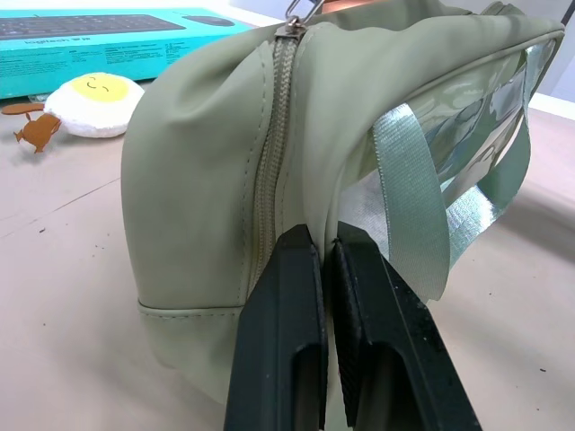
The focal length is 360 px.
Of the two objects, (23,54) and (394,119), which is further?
(23,54)

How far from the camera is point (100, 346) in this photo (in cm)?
17.7

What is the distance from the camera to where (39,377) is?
0.531ft

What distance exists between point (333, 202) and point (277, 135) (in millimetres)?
26

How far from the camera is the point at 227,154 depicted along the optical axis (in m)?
0.100

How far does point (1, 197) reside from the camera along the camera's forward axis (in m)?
0.252

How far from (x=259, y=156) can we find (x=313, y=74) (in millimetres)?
26

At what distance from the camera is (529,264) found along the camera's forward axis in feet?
0.865

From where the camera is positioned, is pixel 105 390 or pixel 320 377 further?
pixel 105 390

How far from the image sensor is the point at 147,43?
0.379 metres

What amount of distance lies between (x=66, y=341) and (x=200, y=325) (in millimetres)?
104

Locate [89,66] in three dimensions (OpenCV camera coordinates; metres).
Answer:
(-0.201, -0.152, 0.354)

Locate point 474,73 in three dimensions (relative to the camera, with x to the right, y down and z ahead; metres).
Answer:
(0.065, -0.051, 0.123)

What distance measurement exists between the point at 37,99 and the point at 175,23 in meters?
0.204

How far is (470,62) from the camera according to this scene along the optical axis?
0.387 ft

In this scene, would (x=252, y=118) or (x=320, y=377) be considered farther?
(x=252, y=118)

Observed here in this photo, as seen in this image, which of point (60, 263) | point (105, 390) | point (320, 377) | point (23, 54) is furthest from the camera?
point (23, 54)

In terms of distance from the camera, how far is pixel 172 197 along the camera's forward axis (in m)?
0.103

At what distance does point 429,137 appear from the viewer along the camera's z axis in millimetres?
117

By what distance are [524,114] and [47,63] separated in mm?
392

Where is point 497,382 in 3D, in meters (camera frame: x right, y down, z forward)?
(0.111, 0.088, 0.186)

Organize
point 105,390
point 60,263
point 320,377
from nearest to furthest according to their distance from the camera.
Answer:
1. point 320,377
2. point 105,390
3. point 60,263
